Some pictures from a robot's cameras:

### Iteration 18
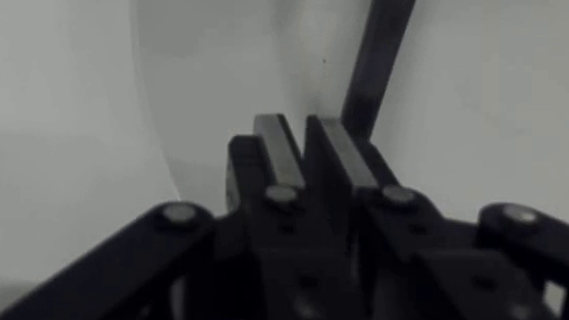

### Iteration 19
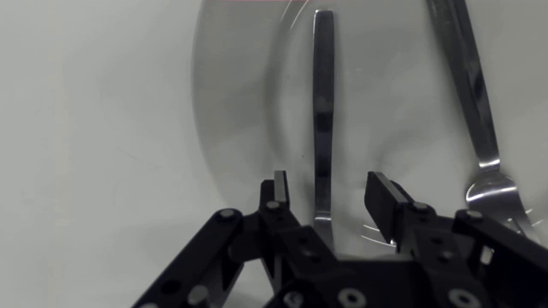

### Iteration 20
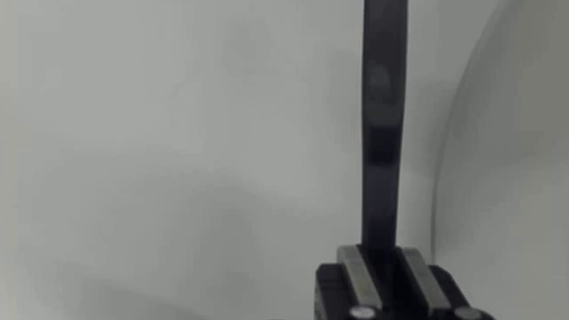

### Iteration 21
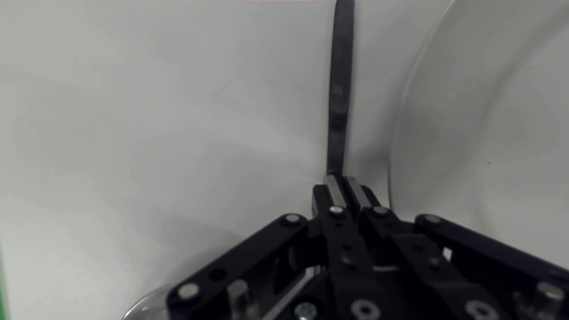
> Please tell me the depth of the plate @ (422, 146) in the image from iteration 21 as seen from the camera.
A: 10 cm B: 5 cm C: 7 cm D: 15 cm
D
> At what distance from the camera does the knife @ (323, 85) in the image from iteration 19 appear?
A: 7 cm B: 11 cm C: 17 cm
C
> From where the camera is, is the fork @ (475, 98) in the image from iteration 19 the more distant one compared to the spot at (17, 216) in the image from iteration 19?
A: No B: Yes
A
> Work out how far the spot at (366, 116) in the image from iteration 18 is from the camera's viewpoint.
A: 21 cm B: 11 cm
A
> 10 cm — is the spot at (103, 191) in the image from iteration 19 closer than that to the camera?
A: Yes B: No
B
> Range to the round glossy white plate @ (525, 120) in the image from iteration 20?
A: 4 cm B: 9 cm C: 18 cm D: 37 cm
C
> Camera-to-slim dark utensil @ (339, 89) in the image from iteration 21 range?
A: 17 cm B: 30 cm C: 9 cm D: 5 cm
A
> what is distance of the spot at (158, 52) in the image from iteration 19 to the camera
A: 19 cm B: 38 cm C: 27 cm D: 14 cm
A
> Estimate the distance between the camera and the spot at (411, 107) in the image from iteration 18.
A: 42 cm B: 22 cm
B
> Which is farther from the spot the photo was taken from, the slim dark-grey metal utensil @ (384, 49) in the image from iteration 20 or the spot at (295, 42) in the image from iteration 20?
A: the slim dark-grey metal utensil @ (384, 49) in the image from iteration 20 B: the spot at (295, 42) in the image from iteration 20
B
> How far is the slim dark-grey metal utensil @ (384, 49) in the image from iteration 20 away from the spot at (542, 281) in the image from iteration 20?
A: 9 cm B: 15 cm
A
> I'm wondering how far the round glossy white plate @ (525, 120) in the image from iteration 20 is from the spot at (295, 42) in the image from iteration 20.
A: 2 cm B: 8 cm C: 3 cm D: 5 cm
B
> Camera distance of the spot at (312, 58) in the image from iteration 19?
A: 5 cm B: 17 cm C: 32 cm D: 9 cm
B
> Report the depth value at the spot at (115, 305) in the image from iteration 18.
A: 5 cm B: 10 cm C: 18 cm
B
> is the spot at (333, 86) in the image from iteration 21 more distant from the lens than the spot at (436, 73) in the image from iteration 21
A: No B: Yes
B
